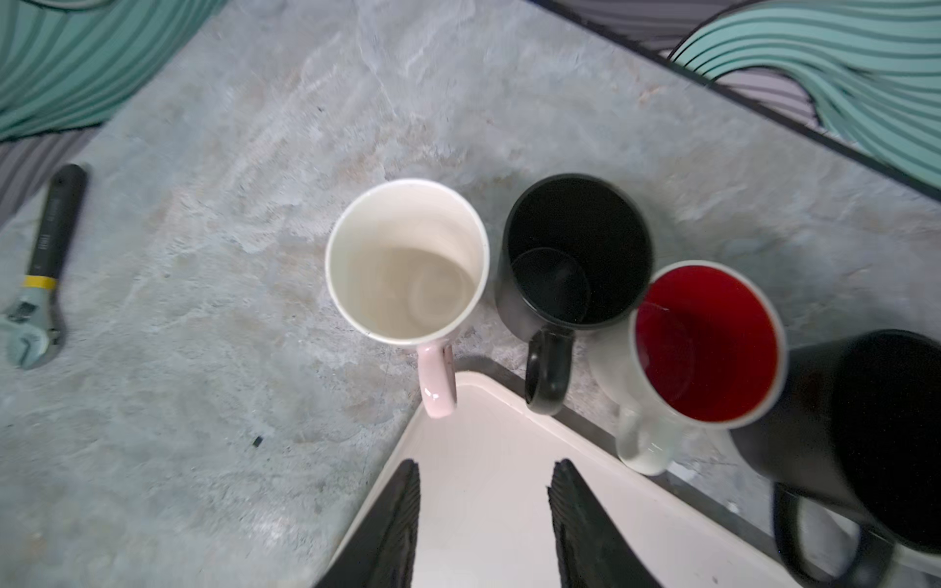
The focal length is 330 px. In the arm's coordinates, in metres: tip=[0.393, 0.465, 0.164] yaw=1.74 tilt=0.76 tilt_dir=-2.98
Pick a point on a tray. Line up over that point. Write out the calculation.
Tray: pixel (489, 458)
Where the gripper would land: (477, 428)
Error right in the picture ≈ 0.008 m
Error up in the picture ≈ -0.020 m
Picture right, in the arm's axes = (cos(yaw), sin(yaw)) = (cos(1.74), sin(1.74)) = (-0.168, 0.986)
Picture up, in the arm's axes = (-sin(yaw), cos(yaw)) = (-0.986, -0.168)
Move = error right * picture right + error up * picture up = 0.008 * (-0.168, 0.986) + (-0.020) * (-0.986, -0.168) = (0.018, 0.011) m
New position = tip + move = (0.393, 0.465) + (0.018, 0.011) = (0.411, 0.476) m
Length of the move = sqrt(0.018^2 + 0.011^2) = 0.021 m
Lined up to begin with (within 0.02 m)? 0.021 >= 0.02, so no
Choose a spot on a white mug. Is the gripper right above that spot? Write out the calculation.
White mug: pixel (707, 341)
Where the gripper would land: (477, 428)
Error right in the picture ≈ 0.160 m
Error up in the picture ≈ 0.054 m
Picture right, in the arm's axes = (cos(yaw), sin(yaw)) = (cos(1.74), sin(1.74)) = (-0.168, 0.986)
Picture up, in the arm's axes = (-sin(yaw), cos(yaw)) = (-0.986, -0.168)
Move = error right * picture right + error up * picture up = 0.160 * (-0.168, 0.986) + 0.054 * (-0.986, -0.168) = (-0.080, 0.149) m
New position = tip + move = (0.393, 0.465) + (-0.080, 0.149) = (0.313, 0.614) m
Length of the move = sqrt((-0.080)^2 + 0.149^2) = 0.169 m
Lined up (within 0.02 m)? 0.169 >= 0.02, so no
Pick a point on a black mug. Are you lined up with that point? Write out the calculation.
Black mug: pixel (575, 255)
Where the gripper would land: (477, 428)
Error right in the picture ≈ 0.076 m
Error up in the picture ≈ 0.119 m
Picture right, in the arm's axes = (cos(yaw), sin(yaw)) = (cos(1.74), sin(1.74)) = (-0.168, 0.986)
Picture up, in the arm's axes = (-sin(yaw), cos(yaw)) = (-0.986, -0.168)
Move = error right * picture right + error up * picture up = 0.076 * (-0.168, 0.986) + 0.119 * (-0.986, -0.168) = (-0.130, 0.055) m
New position = tip + move = (0.393, 0.465) + (-0.130, 0.055) = (0.263, 0.520) m
Length of the move = sqrt((-0.130)^2 + 0.055^2) = 0.141 m
Lined up (within 0.02 m)? 0.141 >= 0.02, so no
